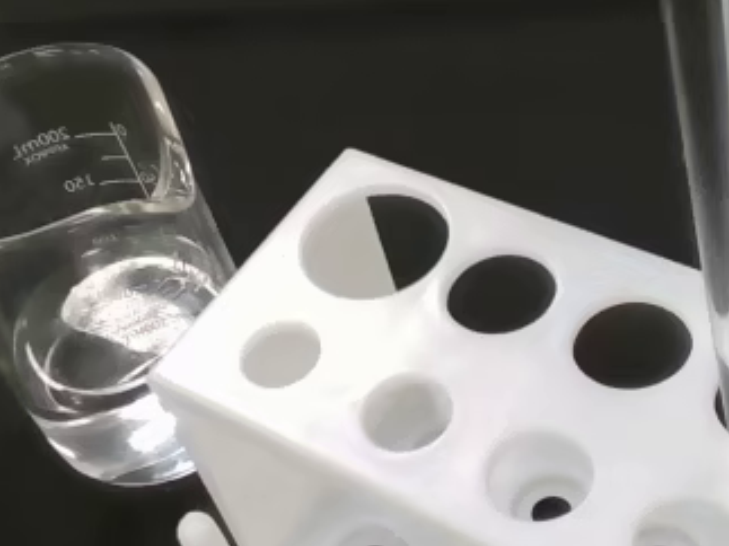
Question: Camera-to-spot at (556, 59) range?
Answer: 44.6 cm or so.

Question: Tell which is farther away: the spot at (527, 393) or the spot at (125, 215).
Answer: I'd go with the spot at (125, 215).

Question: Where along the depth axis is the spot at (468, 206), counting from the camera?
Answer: It's roughly 28.8 cm from the lens.

